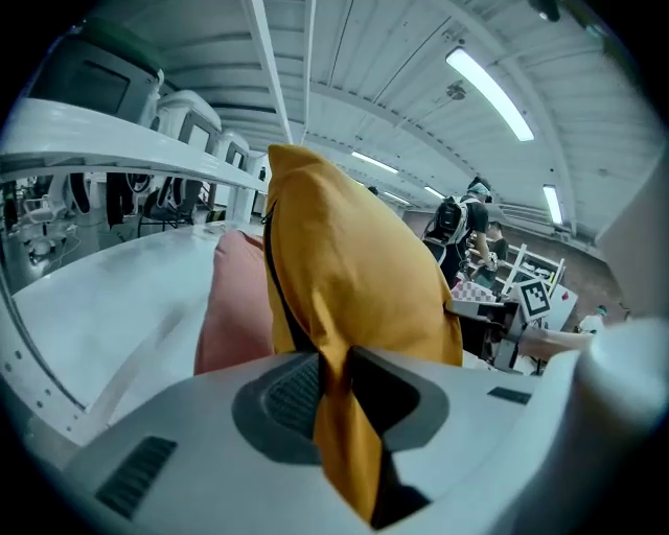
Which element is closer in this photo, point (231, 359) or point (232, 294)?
point (231, 359)

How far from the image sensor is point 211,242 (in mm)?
751

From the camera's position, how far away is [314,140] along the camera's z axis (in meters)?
3.441

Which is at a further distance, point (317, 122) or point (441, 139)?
point (317, 122)

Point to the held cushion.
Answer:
(355, 273)

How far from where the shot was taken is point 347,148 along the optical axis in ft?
11.754

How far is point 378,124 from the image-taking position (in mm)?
2257

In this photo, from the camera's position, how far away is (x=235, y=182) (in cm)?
46.4

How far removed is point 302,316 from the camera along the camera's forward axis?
102mm

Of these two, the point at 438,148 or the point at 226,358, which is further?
the point at 438,148

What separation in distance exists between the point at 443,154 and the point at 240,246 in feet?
11.381

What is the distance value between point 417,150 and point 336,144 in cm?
207.9

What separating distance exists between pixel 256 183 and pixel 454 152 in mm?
3411

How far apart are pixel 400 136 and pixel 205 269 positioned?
141.25 inches

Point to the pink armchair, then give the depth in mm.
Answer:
(230,304), 235 mm

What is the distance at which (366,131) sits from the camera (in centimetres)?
259.8

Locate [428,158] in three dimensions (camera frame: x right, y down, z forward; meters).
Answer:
(1.987, -2.344, 2.682)

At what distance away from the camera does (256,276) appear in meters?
0.304

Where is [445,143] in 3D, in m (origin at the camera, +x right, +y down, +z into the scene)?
(1.954, -2.194, 2.006)
